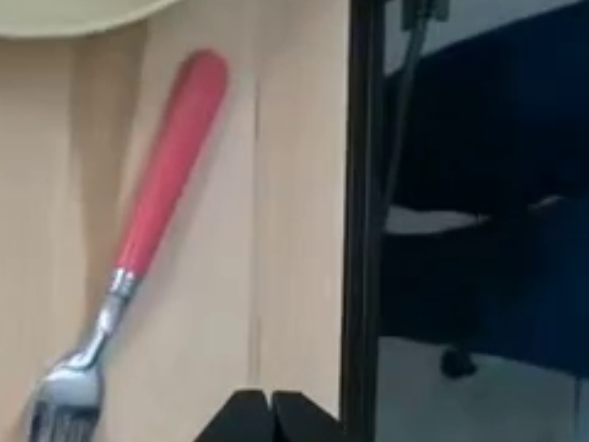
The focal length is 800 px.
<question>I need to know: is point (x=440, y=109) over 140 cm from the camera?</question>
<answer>nope</answer>
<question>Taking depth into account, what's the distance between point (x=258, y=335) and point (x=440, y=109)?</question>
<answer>approx. 49.8 cm</answer>
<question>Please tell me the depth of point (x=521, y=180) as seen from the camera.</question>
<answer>approx. 73.6 cm</answer>
